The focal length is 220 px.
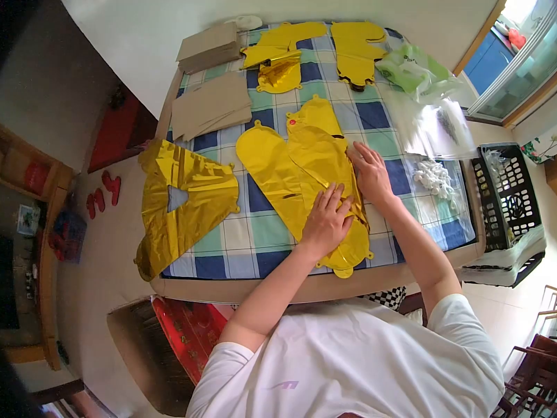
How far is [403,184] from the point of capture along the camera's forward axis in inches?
17.06

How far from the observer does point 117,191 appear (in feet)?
4.876

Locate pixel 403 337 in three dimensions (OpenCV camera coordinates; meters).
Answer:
(0.179, 0.193, 0.235)

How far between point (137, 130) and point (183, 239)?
3.020ft

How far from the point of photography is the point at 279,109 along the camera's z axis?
1.654ft

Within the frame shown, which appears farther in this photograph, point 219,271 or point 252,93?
point 252,93

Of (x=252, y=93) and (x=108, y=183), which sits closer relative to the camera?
(x=252, y=93)

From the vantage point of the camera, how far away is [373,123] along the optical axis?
47.8 centimetres

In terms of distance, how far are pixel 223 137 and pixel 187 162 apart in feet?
0.366

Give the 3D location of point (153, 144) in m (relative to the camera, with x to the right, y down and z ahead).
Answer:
(-0.382, -0.189, 0.545)

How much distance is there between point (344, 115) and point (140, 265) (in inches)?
25.83

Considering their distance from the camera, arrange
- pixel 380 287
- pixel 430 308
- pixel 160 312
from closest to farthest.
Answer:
1. pixel 430 308
2. pixel 380 287
3. pixel 160 312

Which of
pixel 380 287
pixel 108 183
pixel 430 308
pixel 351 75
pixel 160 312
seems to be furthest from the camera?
pixel 108 183

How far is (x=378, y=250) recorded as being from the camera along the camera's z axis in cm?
41.3

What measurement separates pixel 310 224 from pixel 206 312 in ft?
1.759

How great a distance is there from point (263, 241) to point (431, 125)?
1.799 feet

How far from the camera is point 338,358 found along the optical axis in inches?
8.97

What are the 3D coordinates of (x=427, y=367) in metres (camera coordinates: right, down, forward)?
(0.169, 0.192, 0.154)

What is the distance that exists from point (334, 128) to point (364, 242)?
0.275 meters

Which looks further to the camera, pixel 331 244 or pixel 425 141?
pixel 425 141

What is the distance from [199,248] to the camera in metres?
0.457

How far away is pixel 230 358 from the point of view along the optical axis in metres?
0.256

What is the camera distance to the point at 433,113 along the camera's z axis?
0.466m
